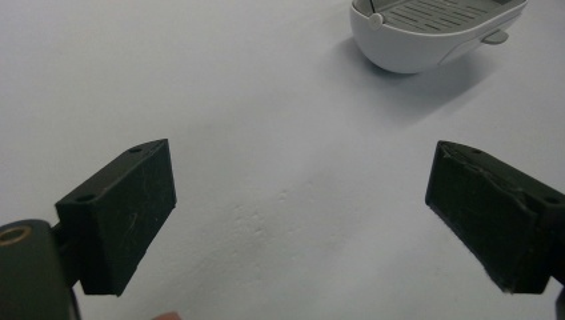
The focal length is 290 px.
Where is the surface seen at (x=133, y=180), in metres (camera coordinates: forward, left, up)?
(0.077, 0.039, -0.006)

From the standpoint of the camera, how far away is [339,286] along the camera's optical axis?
0.138 m

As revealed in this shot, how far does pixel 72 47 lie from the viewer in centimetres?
20.6

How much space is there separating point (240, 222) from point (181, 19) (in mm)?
181

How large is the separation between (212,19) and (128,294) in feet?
0.688

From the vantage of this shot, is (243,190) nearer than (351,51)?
Yes

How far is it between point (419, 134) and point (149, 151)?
170mm

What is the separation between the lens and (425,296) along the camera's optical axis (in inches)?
5.46

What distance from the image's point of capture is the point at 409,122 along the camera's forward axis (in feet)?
0.648

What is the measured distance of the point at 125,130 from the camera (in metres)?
0.173

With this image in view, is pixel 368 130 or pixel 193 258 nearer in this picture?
pixel 193 258

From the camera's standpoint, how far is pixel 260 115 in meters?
0.189

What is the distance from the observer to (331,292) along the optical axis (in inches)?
5.35

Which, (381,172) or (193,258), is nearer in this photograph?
(193,258)

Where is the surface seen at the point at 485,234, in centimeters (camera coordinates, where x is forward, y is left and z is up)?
(7.2, -5.2, -1.9)

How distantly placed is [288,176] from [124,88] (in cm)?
12.4

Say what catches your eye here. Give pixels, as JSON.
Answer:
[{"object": "dish", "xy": [433, 34]}]

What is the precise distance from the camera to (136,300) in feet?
0.414
